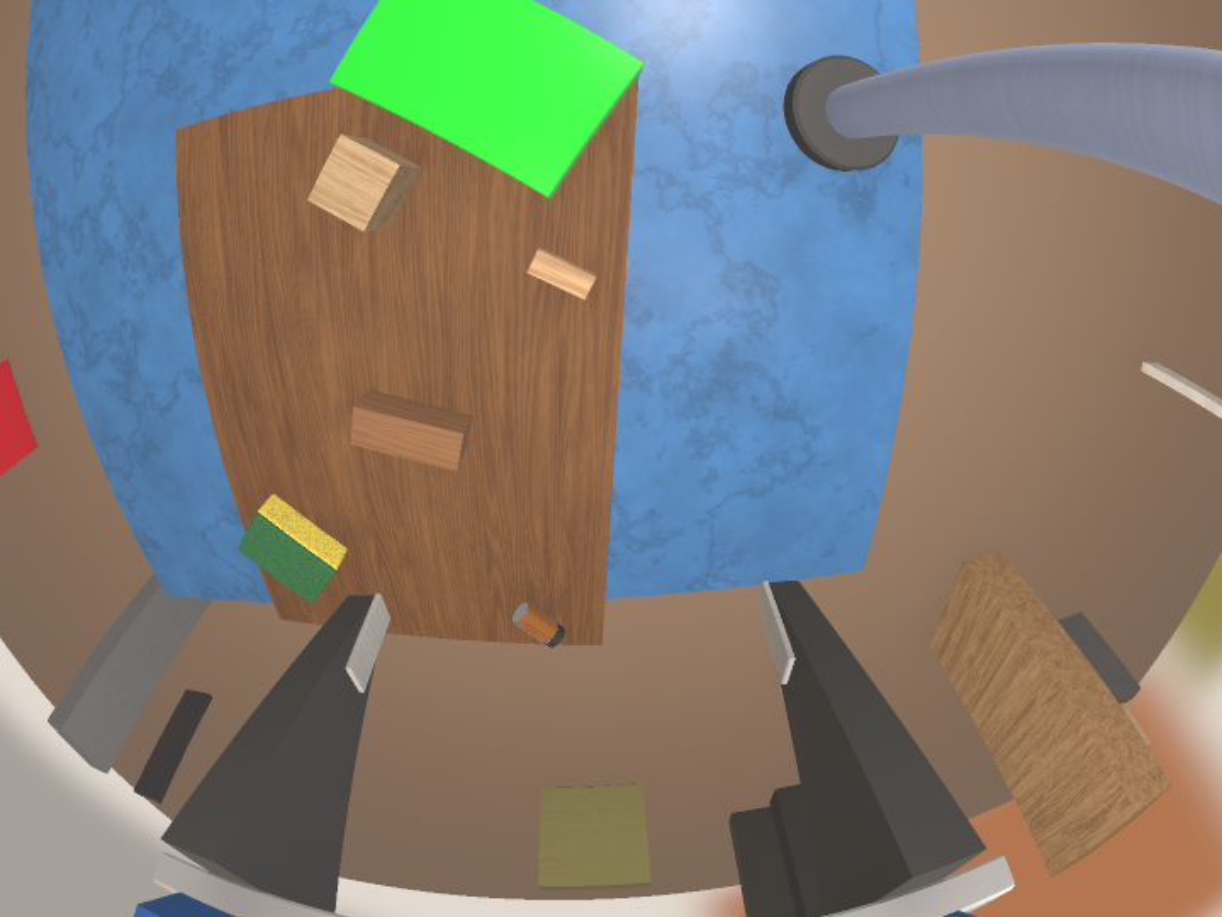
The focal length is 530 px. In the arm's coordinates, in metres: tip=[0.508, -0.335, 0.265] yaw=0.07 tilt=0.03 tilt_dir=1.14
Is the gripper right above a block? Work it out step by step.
Block: at (562, 274)
Where the gripper would land: (581, 300)
Error right in the picture ≈ -0.011 m
Error up in the picture ≈ 0.023 m
Picture right, in the arm's axes = (cos(yaw), sin(yaw)) = (cos(0.07), sin(0.07)) = (0.998, 0.070)
Picture up, in the arm's axes = (-sin(yaw), cos(yaw)) = (-0.070, 0.998)
Move = error right · picture right + error up · picture up = -0.011 · (0.998, 0.070) + 0.023 · (-0.070, 0.998) = (-0.013, 0.022) m
Goal = tip + move = (0.508, -0.335) + (-0.013, 0.022) = (0.495, -0.313) m
Length of the move = √((-0.013)² + 0.022²) = 0.026 m
Lined up (within 0.02 m)? 0.026 ≥ 0.02, so no
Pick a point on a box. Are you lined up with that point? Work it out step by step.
Box: at (491, 80)
Where the gripper would land: (581, 300)
Error right in the picture ≈ -0.050 m
Error up in the picture ≈ 0.160 m
Picture right, in the arm's axes = (cos(yaw), sin(yaw)) = (cos(0.07), sin(0.07)) = (0.998, 0.070)
Picture up, in the arm's axes = (-sin(yaw), cos(yaw)) = (-0.070, 0.998)
Move = error right · picture right + error up · picture up = -0.050 · (0.998, 0.070) + 0.160 · (-0.070, 0.998) = (-0.061, 0.156) m
Goal = tip + move = (0.508, -0.335) + (-0.061, 0.156) = (0.447, -0.179) m
Length of the move = √((-0.061)² + 0.156²) = 0.168 m
Lined up (within 0.02 m)? 0.168 ≥ 0.02, so no
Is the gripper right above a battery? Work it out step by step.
Battery: at (538, 624)
Where the gripper would land: (581, 300)
Error right in the picture ≈ -0.060 m
Error up in the picture ≈ -0.303 m
Picture right, in the arm's axes = (cos(yaw), sin(yaw)) = (cos(0.07), sin(0.07)) = (0.998, 0.070)
Picture up, in the arm's axes = (-sin(yaw), cos(yaw)) = (-0.070, 0.998)
Move = error right · picture right + error up · picture up = -0.060 · (0.998, 0.070) + (-0.303) · (-0.070, 0.998) = (-0.039, -0.307) m
Goal = tip + move = (0.508, -0.335) + (-0.039, -0.307) = (0.469, -0.642) m
Length of the move = √((-0.039)² + (-0.307)²) = 0.309 m
Lined up (within 0.02 m)? 0.309 ≥ 0.02, so no
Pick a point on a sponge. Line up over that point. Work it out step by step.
Sponge: at (292, 549)
Where the gripper would land: (581, 300)
Error right in the picture ≈ -0.284 m
Error up in the picture ≈ -0.192 m
Picture right, in the arm's axes = (cos(yaw), sin(yaw)) = (cos(0.07), sin(0.07)) = (0.998, 0.070)
Picture up, in the arm's axes = (-sin(yaw), cos(yaw)) = (-0.070, 0.998)
Move = error right · picture right + error up · picture up = -0.284 · (0.998, 0.070) + (-0.192) · (-0.070, 0.998) = (-0.270, -0.211) m
Goal = tip + move = (0.508, -0.335) + (-0.270, -0.211) = (0.238, -0.546) m
Length of the move = √((-0.270)² + (-0.211)²) = 0.343 m
Lined up to begin with (within 0.02 m)? 0.343 ≥ 0.02, so no
